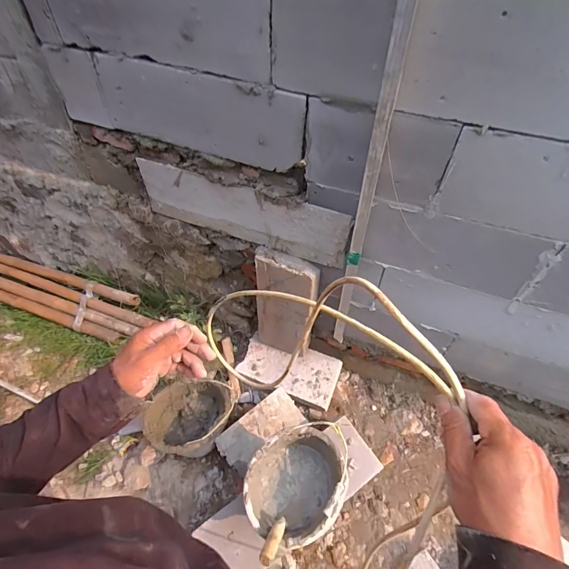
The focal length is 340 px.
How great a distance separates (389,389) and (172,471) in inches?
33.61

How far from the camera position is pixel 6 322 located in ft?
5.813

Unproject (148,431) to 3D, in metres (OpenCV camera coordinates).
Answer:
(-0.461, 0.498, 1.150)

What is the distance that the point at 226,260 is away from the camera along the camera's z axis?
1.195m

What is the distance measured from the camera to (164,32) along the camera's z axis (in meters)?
0.754

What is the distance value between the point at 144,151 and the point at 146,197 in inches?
6.70

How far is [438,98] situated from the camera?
644 mm

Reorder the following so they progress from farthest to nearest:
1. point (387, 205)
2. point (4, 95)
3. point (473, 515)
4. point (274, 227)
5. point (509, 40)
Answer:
point (4, 95) → point (274, 227) → point (387, 205) → point (509, 40) → point (473, 515)

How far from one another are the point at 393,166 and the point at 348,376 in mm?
880

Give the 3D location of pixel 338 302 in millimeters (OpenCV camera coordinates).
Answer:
(179, 61, 1137)

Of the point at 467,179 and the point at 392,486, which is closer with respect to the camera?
the point at 467,179

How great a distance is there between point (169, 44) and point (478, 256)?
884mm

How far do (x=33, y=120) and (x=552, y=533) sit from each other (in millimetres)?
1553

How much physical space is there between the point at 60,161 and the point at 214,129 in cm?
73.3

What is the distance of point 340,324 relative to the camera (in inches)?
47.48

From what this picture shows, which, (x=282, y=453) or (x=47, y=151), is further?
(x=47, y=151)

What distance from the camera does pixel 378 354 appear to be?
1259 mm

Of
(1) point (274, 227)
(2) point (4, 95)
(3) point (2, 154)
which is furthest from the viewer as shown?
(3) point (2, 154)

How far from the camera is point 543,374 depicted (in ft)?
3.296

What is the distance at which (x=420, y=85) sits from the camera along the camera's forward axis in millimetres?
641

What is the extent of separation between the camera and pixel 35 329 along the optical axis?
170.2 centimetres

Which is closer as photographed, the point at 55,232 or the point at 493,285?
the point at 493,285

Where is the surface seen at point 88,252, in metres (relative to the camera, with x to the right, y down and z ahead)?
(-0.890, -0.145, 1.547)
